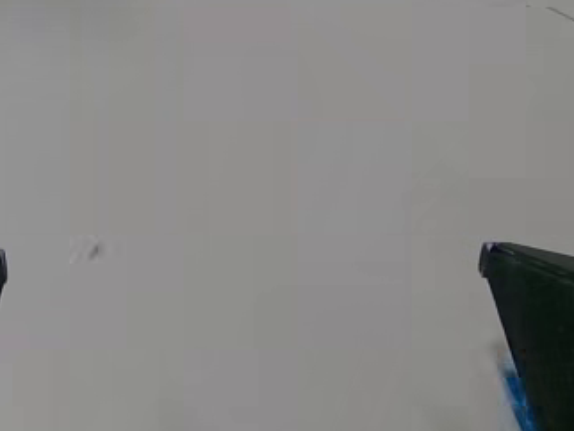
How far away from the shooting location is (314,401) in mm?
211

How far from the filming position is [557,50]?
0.312 metres

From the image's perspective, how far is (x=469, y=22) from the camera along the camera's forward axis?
326 millimetres

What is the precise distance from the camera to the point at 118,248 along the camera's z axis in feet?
0.835

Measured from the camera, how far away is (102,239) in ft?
0.842
